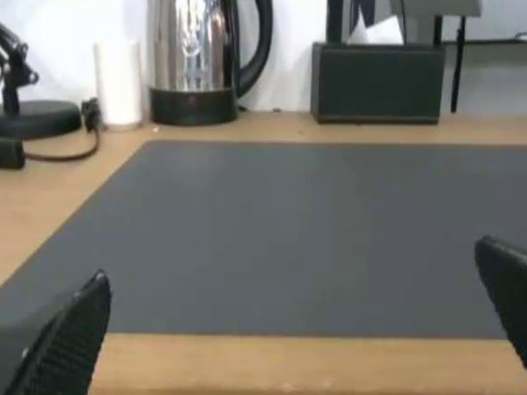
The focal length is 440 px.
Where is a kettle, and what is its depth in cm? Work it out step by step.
Location: (197, 76)
Edge pixels: (147, 20), (271, 25)
Apparent span = √((271 - 147)² + (25 - 20)²) = 124 px
True span ≈ 20.4 cm
Depth = focal length · true span / apparent span = 440 · 20.4 / 124 = 72.4 cm
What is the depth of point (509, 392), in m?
0.19
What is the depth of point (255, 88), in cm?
83.2
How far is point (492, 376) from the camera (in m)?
0.19
